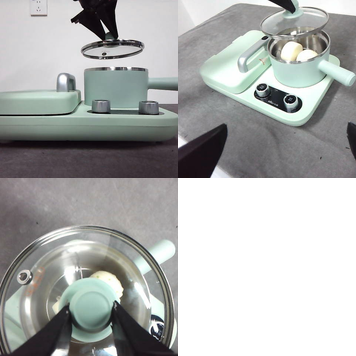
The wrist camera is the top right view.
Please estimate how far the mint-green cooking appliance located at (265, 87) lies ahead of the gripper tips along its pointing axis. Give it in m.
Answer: Approximately 0.285 meters.
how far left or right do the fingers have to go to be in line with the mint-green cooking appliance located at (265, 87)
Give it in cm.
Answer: Left 5.4 centimeters.
